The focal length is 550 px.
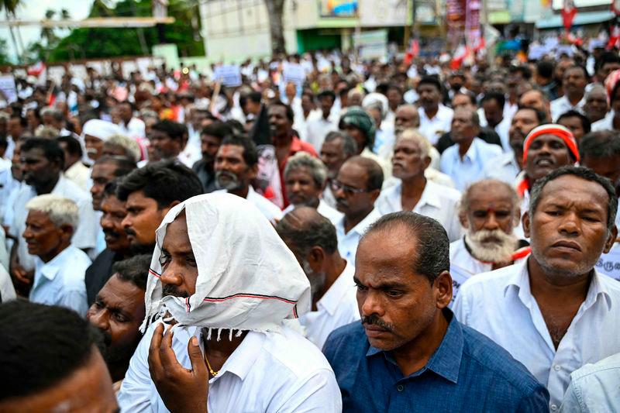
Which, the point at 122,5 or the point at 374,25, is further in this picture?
the point at 122,5

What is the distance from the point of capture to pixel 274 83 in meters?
18.5

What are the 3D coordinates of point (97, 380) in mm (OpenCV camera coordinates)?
(-417, 341, 1085)

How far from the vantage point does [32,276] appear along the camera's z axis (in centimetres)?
452

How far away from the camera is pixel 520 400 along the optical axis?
1802mm

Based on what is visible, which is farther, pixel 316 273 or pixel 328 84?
pixel 328 84

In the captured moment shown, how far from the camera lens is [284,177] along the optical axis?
15.6ft

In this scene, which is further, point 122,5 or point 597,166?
point 122,5

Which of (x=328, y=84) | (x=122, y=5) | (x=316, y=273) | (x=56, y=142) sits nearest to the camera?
(x=316, y=273)

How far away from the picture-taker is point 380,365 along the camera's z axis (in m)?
2.01

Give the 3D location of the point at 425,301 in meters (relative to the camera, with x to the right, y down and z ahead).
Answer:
(0.40, 0.33, 1.90)

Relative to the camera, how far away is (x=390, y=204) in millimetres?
4613

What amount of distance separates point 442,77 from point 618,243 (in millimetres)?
15464

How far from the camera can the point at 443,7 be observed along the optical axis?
124 ft

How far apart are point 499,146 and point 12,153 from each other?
801 cm

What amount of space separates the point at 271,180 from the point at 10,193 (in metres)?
3.28

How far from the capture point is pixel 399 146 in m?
4.68

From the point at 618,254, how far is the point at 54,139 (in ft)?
15.8

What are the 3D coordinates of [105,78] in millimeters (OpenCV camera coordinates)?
(-8194, -5112, 22109)

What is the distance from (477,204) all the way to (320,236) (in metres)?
1.11

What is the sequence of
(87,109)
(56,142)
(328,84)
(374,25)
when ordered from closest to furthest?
(56,142)
(87,109)
(328,84)
(374,25)

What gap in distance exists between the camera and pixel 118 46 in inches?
1694

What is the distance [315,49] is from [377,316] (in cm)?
3843
